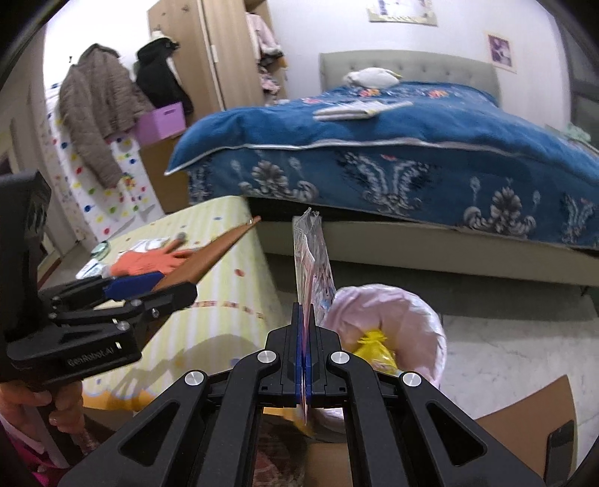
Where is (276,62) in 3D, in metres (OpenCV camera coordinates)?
(-0.278, -2.035, 1.804)

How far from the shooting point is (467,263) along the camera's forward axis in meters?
0.55

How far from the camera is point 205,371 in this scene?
7.72 inches

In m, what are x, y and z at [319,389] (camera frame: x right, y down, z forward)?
(0.006, 0.045, 0.068)

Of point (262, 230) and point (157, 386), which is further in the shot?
point (262, 230)

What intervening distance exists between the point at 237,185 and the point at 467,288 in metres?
0.85

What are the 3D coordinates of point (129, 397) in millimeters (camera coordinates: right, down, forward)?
(-191, 158, 163)

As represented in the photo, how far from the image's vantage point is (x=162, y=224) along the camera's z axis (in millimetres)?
485

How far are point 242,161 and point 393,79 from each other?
1735 millimetres

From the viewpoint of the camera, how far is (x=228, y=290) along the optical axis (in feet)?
0.97

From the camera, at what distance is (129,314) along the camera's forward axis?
0.10m

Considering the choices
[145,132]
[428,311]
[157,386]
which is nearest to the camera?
[157,386]

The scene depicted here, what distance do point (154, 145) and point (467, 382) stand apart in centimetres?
200.4

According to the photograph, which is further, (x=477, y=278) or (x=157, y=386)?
(x=477, y=278)

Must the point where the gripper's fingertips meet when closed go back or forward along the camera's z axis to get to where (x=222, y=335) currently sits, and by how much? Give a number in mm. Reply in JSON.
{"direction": "forward", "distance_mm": 107}

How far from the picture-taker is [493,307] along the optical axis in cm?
58.9

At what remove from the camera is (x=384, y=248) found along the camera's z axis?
0.62m

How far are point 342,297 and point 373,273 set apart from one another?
425mm

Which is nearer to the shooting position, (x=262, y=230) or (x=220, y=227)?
(x=220, y=227)

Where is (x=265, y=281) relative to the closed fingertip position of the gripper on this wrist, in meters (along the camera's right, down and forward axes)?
(-0.074, 0.017, 0.327)

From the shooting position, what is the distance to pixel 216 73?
1166 mm

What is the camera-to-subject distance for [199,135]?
51.6cm

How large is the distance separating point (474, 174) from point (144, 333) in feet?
1.86

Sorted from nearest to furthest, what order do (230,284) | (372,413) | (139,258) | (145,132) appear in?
1. (372,413)
2. (230,284)
3. (139,258)
4. (145,132)

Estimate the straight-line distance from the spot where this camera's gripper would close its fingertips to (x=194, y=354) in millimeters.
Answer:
158

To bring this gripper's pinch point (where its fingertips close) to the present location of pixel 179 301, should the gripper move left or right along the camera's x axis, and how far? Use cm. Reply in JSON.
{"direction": "left", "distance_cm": 8.2}

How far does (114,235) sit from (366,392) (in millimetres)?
1806
